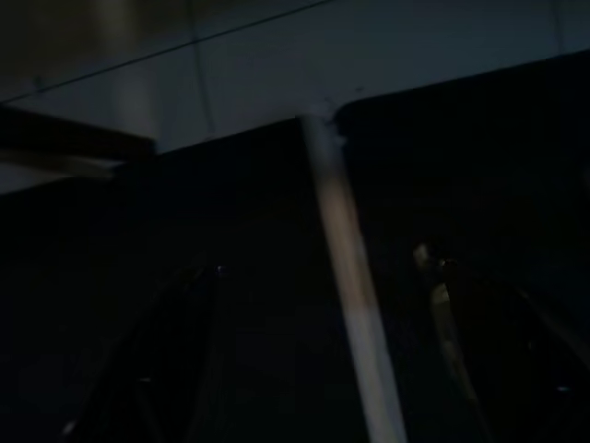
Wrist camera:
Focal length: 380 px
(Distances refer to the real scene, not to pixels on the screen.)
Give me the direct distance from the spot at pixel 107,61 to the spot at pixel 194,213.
Just about 369mm.
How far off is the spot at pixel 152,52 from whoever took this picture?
I'd estimate 730mm.
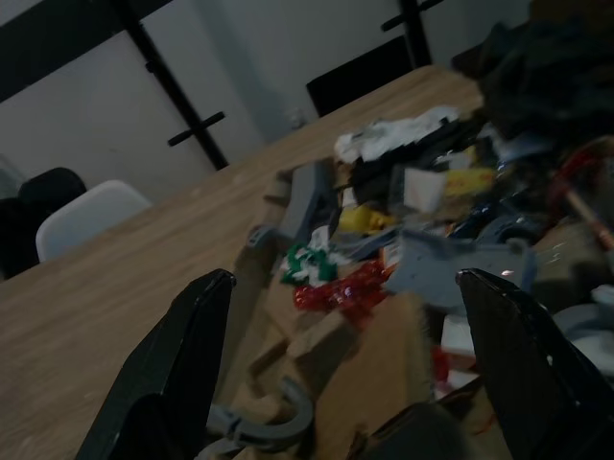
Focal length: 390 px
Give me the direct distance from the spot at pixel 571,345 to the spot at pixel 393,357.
Just about 116mm.
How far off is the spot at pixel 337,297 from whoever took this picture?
I'd estimate 257mm.
